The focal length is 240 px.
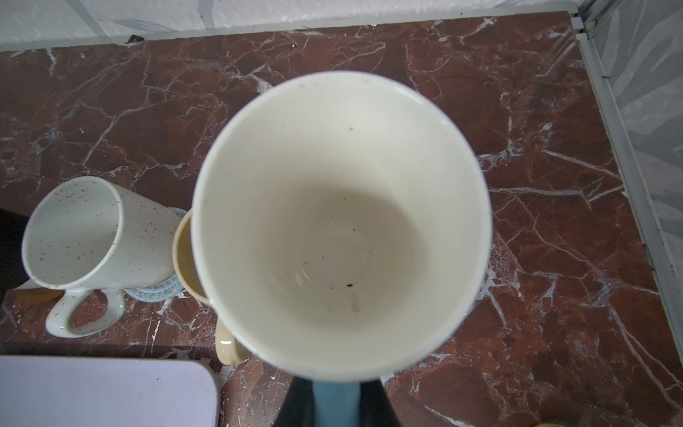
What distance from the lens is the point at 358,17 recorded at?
15.25 inches

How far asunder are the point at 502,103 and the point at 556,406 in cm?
31.6

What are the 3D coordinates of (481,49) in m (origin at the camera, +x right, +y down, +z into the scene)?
(0.210, -0.217, 0.338)

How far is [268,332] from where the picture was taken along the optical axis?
0.066 metres

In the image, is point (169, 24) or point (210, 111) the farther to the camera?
point (169, 24)

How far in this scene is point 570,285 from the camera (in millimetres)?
251

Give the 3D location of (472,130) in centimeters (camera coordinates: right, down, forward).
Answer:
(17.9, -10.1, 30.6)

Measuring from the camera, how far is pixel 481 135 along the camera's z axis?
303 millimetres

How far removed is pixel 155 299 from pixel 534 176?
1.517 feet

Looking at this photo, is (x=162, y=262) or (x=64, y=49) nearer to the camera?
(x=162, y=262)

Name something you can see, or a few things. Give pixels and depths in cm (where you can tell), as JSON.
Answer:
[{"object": "light blue cup", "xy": [340, 221]}, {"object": "beige cup", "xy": [182, 259], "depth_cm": 19.4}, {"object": "tray", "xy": [103, 391], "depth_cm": 25.7}]

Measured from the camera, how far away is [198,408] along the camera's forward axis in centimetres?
24.5

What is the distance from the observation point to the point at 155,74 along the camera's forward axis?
37.7 centimetres

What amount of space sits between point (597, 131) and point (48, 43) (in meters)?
0.857

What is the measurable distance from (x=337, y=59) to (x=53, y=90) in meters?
0.457

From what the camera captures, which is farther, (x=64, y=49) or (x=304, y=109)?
(x=64, y=49)

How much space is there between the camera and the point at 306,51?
36.3 centimetres

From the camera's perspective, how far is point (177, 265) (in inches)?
7.44
